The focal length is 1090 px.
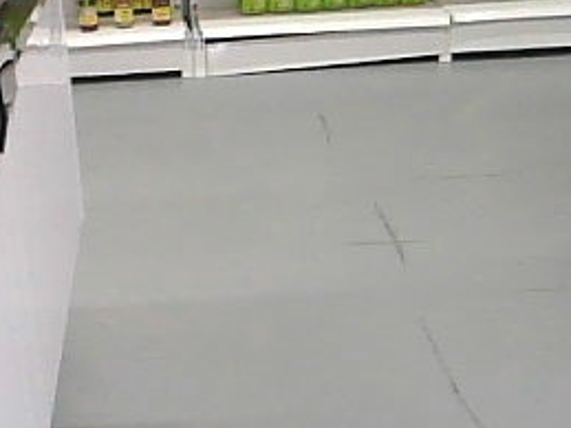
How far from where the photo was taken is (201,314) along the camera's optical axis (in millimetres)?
2248

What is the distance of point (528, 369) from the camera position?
6.654ft

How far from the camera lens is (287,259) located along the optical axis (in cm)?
249.7

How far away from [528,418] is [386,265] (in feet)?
2.109

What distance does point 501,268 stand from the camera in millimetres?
2445

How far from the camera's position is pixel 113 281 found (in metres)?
2.391

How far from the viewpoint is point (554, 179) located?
2946 mm

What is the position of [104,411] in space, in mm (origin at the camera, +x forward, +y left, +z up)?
(1899, 321, -352)

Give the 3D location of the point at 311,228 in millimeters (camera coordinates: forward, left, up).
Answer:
(2663, -64, -35)

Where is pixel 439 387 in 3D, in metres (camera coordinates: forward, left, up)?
(1.970, -0.276, -0.312)

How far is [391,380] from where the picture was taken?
1.996 m

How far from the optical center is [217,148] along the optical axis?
10.624 feet

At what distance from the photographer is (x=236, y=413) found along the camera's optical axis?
6.200 feet
